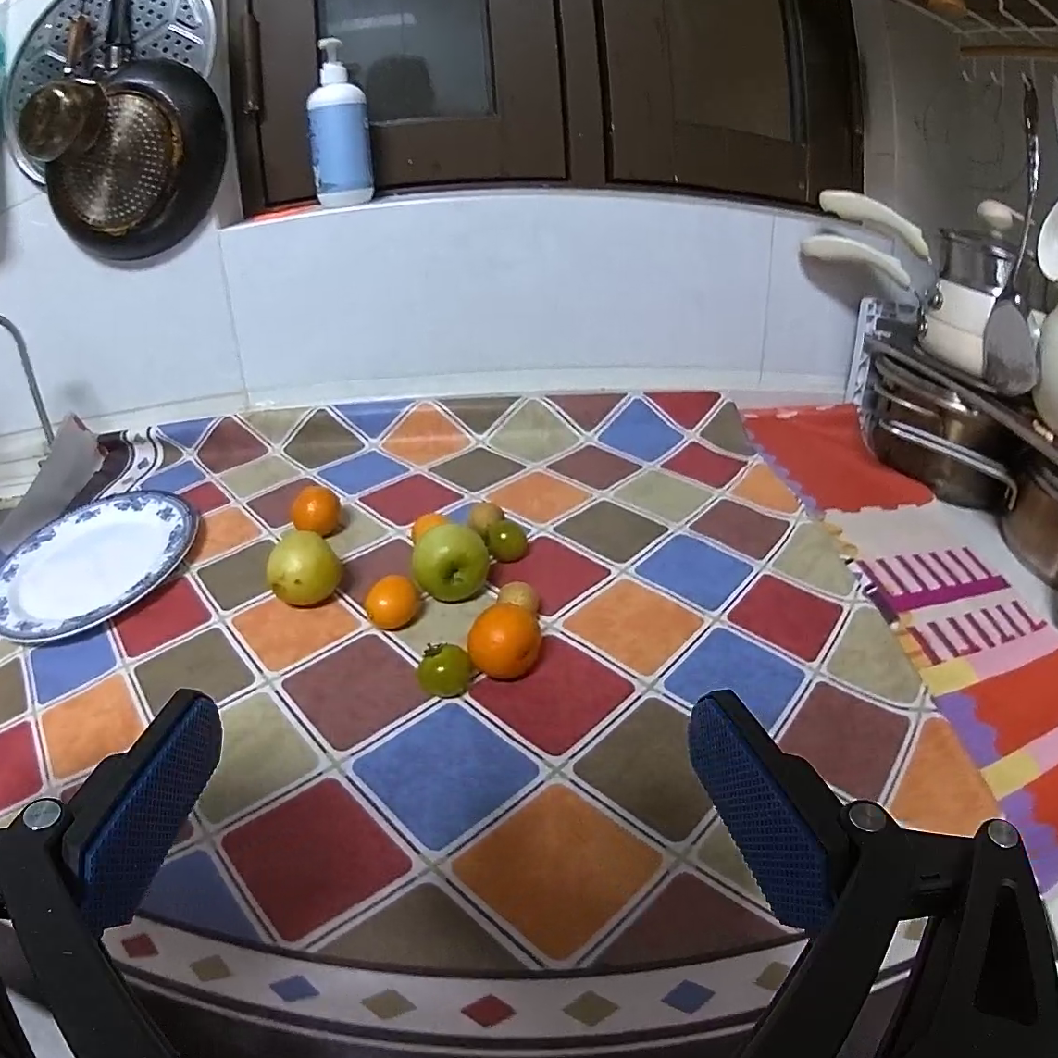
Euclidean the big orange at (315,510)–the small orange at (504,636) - 20 centimetres
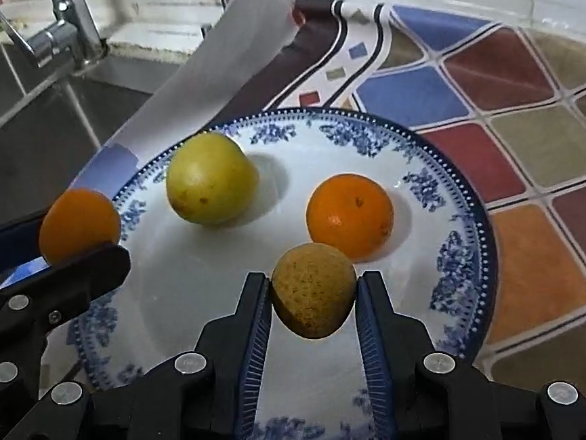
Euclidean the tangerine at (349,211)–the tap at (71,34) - 44 centimetres
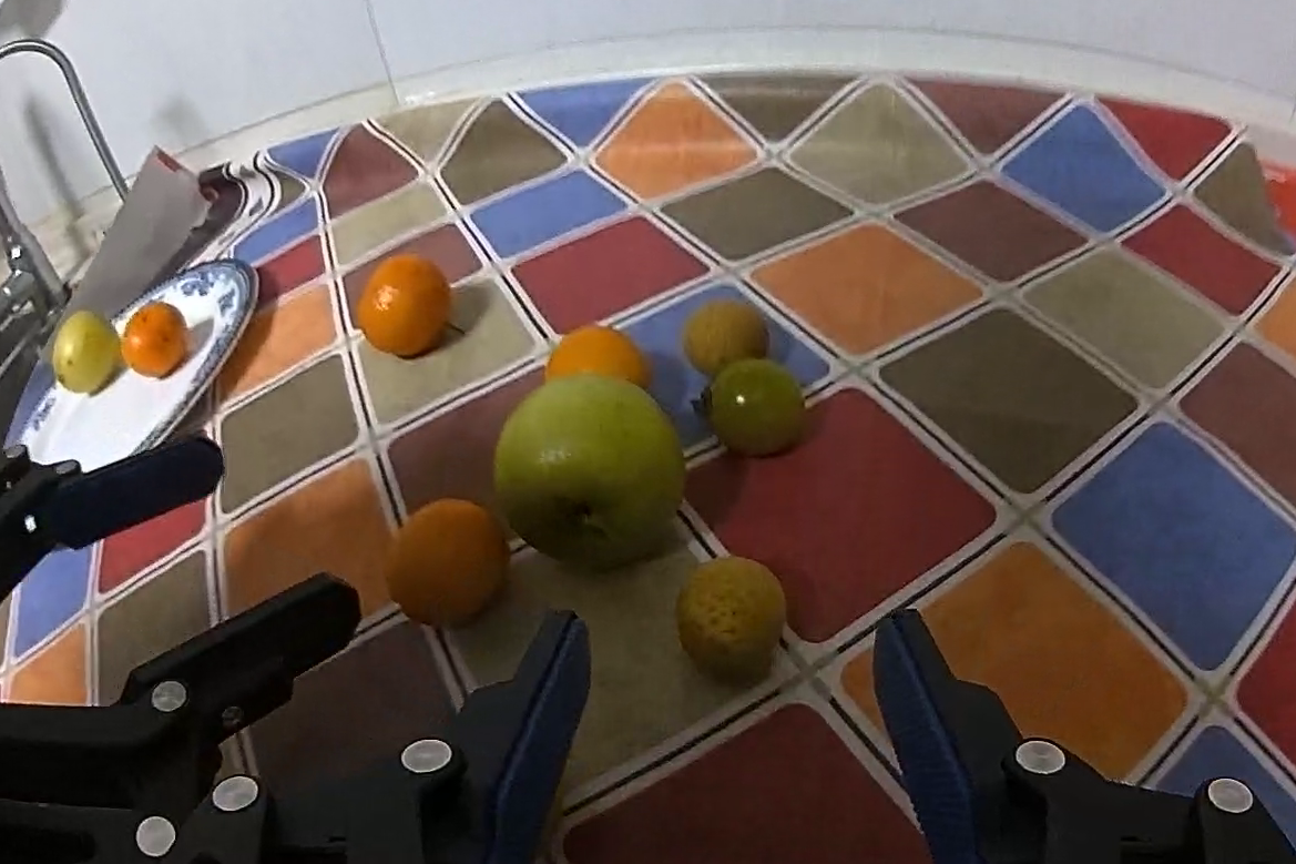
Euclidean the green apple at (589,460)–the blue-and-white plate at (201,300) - 34 centimetres
